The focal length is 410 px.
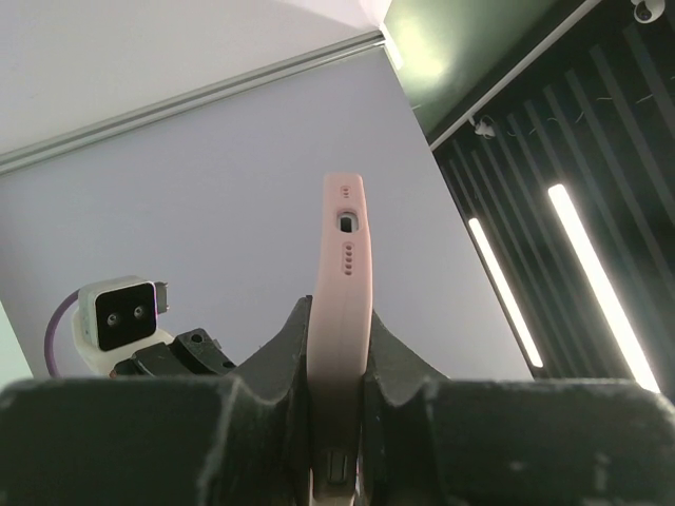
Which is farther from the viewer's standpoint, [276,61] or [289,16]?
[276,61]

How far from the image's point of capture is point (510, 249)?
284.8 centimetres

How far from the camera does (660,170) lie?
1680 millimetres

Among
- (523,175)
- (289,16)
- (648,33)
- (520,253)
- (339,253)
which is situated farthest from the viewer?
(520,253)

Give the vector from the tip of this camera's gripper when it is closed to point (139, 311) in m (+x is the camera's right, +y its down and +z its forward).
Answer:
(-0.139, 0.021, 0.137)

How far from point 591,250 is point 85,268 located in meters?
2.225

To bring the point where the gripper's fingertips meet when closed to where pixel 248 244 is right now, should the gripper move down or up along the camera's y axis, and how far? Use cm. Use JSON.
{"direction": "up", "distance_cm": 4.4}

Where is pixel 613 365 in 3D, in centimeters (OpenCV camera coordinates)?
(155.8, 62.5, 233.5)

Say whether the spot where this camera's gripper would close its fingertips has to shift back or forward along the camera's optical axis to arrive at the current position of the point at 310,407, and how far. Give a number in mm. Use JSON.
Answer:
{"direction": "back", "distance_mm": 64}

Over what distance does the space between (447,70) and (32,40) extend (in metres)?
2.172

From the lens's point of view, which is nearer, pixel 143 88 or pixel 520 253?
pixel 143 88

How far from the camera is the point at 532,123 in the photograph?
2.233 metres

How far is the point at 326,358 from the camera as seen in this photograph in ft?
0.275

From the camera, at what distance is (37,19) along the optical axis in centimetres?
56.7

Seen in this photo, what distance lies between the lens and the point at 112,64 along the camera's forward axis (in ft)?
2.342

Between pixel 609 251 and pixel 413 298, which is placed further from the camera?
pixel 609 251

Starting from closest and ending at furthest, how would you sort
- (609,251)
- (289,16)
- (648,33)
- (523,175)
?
(289,16)
(648,33)
(609,251)
(523,175)

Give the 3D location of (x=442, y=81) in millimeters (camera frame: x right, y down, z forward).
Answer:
(606, -1045, 2454)

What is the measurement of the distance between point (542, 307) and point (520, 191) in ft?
2.681

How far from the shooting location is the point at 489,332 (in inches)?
38.38

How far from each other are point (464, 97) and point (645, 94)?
118.3cm

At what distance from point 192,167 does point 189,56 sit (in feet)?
0.724

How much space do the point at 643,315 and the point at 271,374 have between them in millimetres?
2456

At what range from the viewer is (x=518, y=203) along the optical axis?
2592 millimetres

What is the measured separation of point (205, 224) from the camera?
883 mm

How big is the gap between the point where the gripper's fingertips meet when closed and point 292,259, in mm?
765

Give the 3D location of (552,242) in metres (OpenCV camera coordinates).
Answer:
(1.255, -0.078, 2.438)
